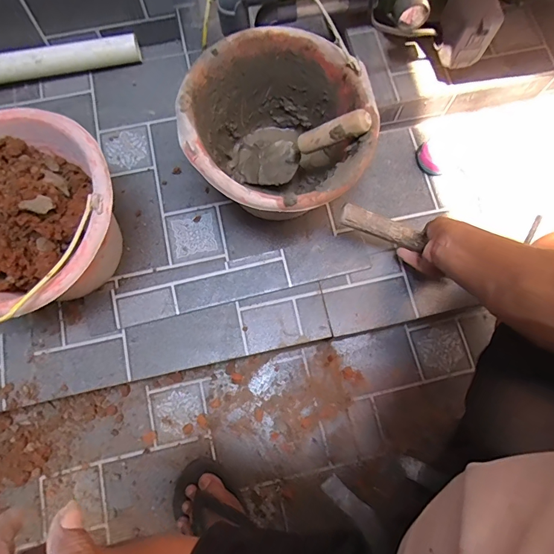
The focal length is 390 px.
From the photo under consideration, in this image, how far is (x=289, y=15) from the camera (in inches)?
26.08

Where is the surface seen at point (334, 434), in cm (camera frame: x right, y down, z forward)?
(10.3, 28.3, 70.6)

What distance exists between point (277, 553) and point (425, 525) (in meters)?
0.13

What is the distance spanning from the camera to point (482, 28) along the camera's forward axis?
1.924ft

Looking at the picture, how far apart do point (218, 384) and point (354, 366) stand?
0.26 m

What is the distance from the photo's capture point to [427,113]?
753 millimetres

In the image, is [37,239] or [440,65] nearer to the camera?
[37,239]

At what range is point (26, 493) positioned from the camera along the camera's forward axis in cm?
68.2

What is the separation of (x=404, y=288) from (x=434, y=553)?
1.537 ft

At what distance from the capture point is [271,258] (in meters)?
0.69

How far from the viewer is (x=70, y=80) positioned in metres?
0.79

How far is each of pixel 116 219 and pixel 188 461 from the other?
0.45 m

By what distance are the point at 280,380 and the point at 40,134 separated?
56.0cm

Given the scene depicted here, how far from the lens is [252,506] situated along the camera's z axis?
0.68 meters

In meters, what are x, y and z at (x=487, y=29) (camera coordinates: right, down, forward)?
(0.312, -0.368, 0.583)

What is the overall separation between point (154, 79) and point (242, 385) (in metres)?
0.64

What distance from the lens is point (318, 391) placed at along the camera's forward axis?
724mm

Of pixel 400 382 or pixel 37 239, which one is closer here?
pixel 37 239

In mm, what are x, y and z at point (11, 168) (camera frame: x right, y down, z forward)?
(-399, -163, 589)

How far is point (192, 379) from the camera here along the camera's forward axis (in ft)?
2.40

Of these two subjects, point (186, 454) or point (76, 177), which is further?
point (186, 454)
